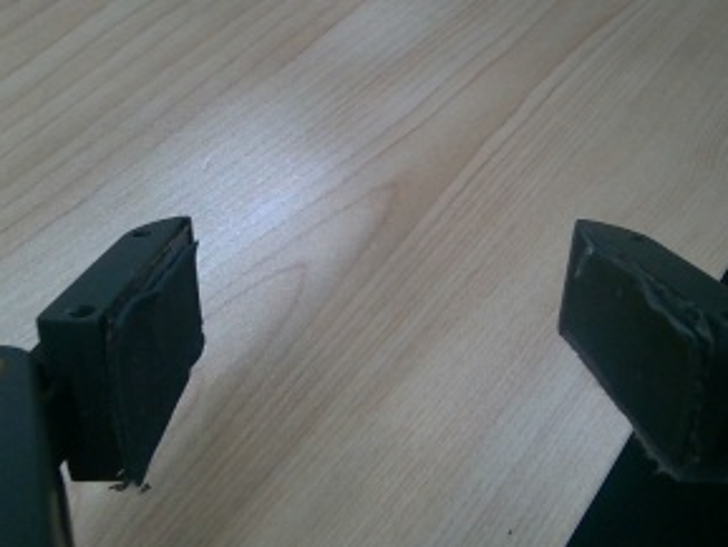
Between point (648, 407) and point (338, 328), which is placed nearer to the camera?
point (648, 407)

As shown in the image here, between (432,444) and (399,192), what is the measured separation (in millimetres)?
75

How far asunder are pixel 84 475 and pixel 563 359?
0.429 feet

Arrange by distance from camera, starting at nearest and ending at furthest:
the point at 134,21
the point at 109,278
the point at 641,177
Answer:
1. the point at 109,278
2. the point at 134,21
3. the point at 641,177

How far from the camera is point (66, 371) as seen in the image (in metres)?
0.07

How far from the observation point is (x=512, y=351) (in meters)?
0.16

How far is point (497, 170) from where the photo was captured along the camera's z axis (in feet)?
0.59

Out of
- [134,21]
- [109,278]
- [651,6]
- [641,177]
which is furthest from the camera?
[651,6]

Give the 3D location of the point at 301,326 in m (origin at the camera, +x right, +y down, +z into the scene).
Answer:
(-0.017, 0.014, 0.149)

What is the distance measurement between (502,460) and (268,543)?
64 mm

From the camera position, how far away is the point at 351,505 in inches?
5.36

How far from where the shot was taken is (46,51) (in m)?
0.16

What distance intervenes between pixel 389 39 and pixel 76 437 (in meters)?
0.16

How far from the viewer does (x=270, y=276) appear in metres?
0.15

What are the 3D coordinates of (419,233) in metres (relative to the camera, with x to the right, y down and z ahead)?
(0.017, -0.012, 0.167)

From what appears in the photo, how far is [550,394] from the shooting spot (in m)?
0.16

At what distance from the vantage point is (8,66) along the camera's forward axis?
0.510 feet

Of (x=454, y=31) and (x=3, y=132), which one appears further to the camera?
(x=454, y=31)

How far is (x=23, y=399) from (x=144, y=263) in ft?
0.09

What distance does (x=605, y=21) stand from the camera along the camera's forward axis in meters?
0.22

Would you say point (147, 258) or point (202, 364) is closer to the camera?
point (147, 258)

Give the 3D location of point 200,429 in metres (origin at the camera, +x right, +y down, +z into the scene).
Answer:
(-0.040, 0.038, 0.134)

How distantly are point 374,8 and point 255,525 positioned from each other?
170 mm
